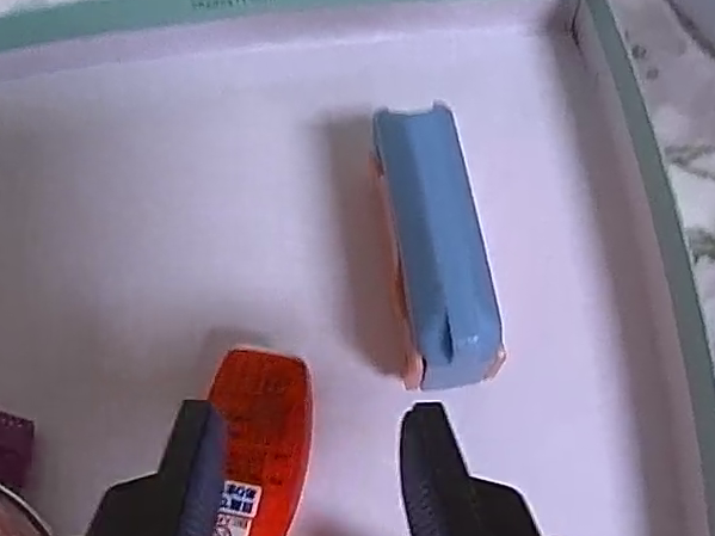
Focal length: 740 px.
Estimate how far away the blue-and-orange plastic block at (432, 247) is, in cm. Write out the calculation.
True span ~ 2.0 cm
Endpoints: (394, 253), (483, 240)
Span in the image = sqrt((483 - 394)**2 + (253 - 240)**2) = 90 px
Depth = focal length * true span / span in the image = 740 * 2.0 / 90 = 16.4 cm
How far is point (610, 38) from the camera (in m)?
0.201
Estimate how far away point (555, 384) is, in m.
0.183
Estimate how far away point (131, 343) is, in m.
0.199
